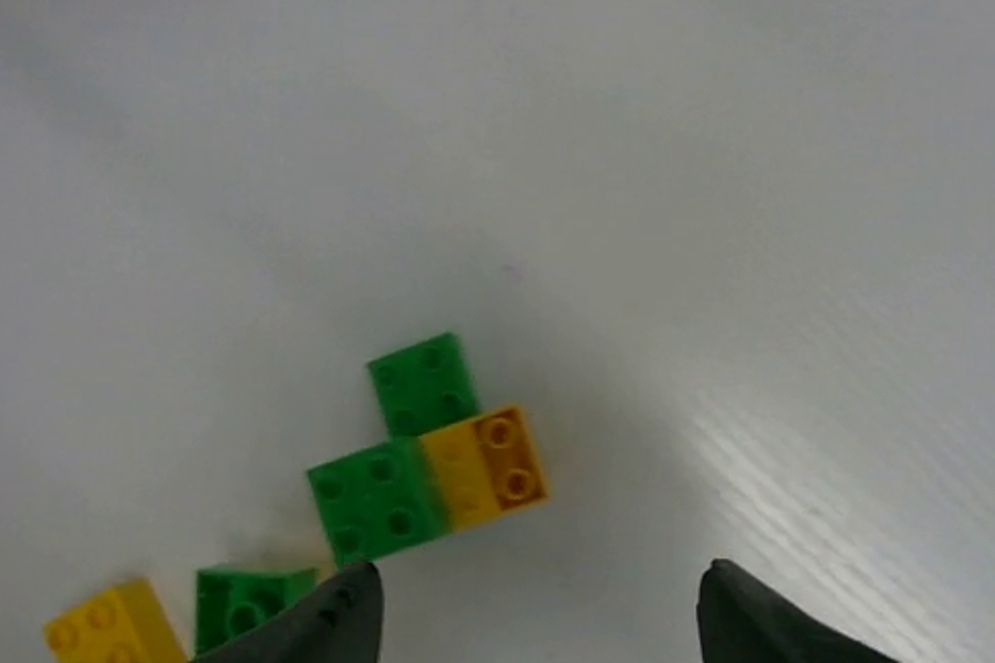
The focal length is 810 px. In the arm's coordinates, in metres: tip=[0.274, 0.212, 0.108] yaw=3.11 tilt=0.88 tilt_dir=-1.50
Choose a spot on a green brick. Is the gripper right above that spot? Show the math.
Green brick: at (424, 381)
Where the gripper would land: (588, 533)
Gap right in the picture ~ -0.052 m
Gap up in the picture ~ 0.050 m
Picture right, in the arm's axes = (cos(yaw), sin(yaw)) = (cos(3.11), sin(3.11)) = (-1.000, 0.032)
Picture up, in the arm's axes = (-sin(yaw), cos(yaw)) = (-0.032, -1.000)
Move = gap right * picture right + gap up * picture up = -0.052 * (-1.000, 0.032) + 0.050 * (-0.032, -1.000) = (0.050, -0.052) m
Goal = tip + move = (0.274, 0.212) + (0.050, -0.052) = (0.324, 0.160) m
Distance to move = sqrt(0.050**2 + (-0.052)**2) = 0.072 m
Lined up (within 0.02 m)? 0.072 >= 0.02, so no
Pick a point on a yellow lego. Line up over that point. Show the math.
Yellow lego: at (115, 637)
Where the gripper would land: (588, 533)
Gap right in the picture ~ -0.158 m
Gap up in the picture ~ -0.034 m
Picture right, in the arm's axes = (cos(yaw), sin(yaw)) = (cos(3.11), sin(3.11)) = (-1.000, 0.032)
Picture up, in the arm's axes = (-sin(yaw), cos(yaw)) = (-0.032, -1.000)
Move = gap right * picture right + gap up * picture up = -0.158 * (-1.000, 0.032) + (-0.034) * (-0.032, -1.000) = (0.159, 0.029) m
Goal = tip + move = (0.274, 0.212) + (0.159, 0.029) = (0.433, 0.241) m
Distance to move = sqrt(0.159**2 + 0.029**2) = 0.162 m
Lined up to begin with (within 0.02 m)? 0.162 >= 0.02, so no
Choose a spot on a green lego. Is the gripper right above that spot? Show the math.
Green lego: at (238, 600)
Where the gripper would land: (588, 533)
Gap right in the picture ~ -0.104 m
Gap up in the picture ~ -0.017 m
Picture right, in the arm's axes = (cos(yaw), sin(yaw)) = (cos(3.11), sin(3.11)) = (-1.000, 0.032)
Picture up, in the arm's axes = (-sin(yaw), cos(yaw)) = (-0.032, -1.000)
Move = gap right * picture right + gap up * picture up = -0.104 * (-1.000, 0.032) + (-0.017) * (-0.032, -1.000) = (0.105, 0.014) m
Goal = tip + move = (0.274, 0.212) + (0.105, 0.014) = (0.379, 0.226) m
Distance to move = sqrt(0.105**2 + 0.014**2) = 0.106 m
Lined up (within 0.02 m)? 0.106 >= 0.02, so no
